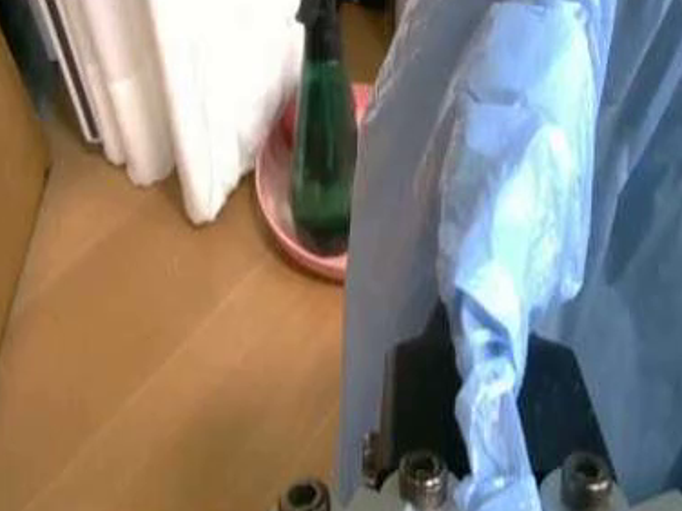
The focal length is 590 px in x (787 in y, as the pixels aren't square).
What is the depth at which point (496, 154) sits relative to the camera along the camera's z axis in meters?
0.092

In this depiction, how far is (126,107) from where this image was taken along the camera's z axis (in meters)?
0.595

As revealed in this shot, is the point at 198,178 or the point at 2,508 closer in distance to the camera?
the point at 2,508

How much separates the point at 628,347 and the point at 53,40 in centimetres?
56.7

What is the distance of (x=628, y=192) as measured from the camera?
0.195 metres

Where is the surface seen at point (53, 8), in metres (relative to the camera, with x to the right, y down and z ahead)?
(-0.254, -0.164, 0.576)

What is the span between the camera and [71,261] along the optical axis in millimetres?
608

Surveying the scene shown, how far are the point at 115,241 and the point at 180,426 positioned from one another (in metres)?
0.180

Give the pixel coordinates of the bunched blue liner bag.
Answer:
(517, 307)

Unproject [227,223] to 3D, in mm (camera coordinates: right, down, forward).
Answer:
(-115, -23, 629)

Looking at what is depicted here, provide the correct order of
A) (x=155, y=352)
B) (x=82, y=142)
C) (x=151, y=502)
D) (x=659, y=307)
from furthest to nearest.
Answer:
(x=82, y=142), (x=155, y=352), (x=151, y=502), (x=659, y=307)

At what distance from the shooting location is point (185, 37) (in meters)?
0.534

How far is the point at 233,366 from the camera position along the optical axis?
0.546 m

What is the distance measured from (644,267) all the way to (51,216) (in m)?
0.592

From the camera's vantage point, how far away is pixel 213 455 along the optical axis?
503 millimetres

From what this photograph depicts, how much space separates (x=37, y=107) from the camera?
2.328ft

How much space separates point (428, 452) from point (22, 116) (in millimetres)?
623

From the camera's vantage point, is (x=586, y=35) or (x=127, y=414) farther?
(x=127, y=414)
